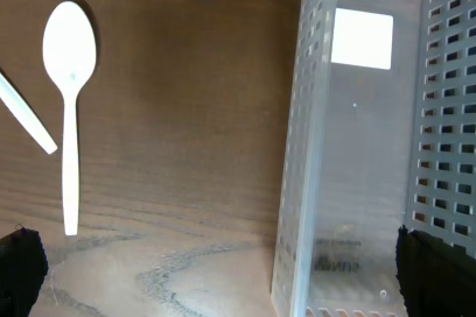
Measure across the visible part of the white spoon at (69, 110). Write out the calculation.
Physical span ≈ 17.3 cm
Edges: (69, 1), (69, 234)
Span in pixels = 234 − 1 = 233 px
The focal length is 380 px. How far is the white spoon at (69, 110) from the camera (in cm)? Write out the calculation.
Distance from the camera = focal length × physical span ÷ span in pixels = 380 × 17.3 ÷ 233 = 28.2 cm
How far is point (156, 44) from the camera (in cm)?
29.2
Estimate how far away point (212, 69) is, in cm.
29.6
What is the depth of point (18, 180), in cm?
27.5
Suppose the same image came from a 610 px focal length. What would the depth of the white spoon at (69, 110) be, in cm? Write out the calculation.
Distance from the camera = focal length × physical span ÷ span in pixels = 610 × 17.3 ÷ 233 = 45.3 cm
